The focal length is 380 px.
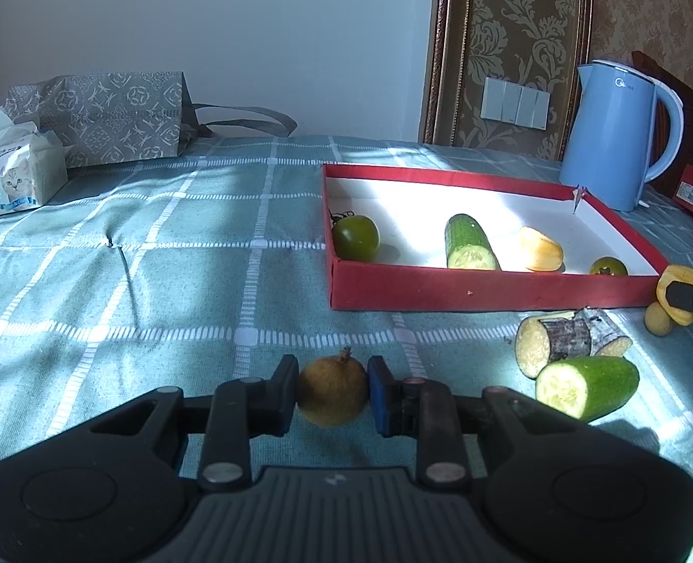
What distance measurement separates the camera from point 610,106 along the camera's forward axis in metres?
0.437

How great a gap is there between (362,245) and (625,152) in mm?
505

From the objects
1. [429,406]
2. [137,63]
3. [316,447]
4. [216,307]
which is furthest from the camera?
[137,63]

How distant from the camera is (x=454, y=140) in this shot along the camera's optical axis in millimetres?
719

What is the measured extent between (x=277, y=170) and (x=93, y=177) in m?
0.244

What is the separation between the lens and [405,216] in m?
0.341

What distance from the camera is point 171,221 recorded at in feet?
1.004

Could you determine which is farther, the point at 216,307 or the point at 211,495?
the point at 216,307

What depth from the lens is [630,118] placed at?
0.426 meters

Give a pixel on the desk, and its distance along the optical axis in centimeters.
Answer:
(142, 304), 21.1 centimeters

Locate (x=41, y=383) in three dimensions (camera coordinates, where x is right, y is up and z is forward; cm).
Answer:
(-16.0, -5.5, 14.7)

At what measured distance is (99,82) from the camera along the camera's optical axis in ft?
1.211

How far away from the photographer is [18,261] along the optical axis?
230mm

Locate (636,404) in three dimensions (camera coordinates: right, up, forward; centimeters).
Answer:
(17.5, -7.5, 17.1)

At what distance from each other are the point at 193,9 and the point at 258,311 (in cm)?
68.5

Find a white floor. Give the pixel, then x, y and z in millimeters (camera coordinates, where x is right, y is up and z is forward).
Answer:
(417, 243), at (58, 31, 304)

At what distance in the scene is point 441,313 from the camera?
23.4 centimetres

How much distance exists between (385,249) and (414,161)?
0.956 ft

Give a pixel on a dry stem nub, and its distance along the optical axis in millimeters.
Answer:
(345,354), 142 millimeters

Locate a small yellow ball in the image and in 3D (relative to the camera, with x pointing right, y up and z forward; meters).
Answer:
[657, 318], at (0.250, -0.032, 0.227)

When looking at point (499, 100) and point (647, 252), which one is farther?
point (499, 100)
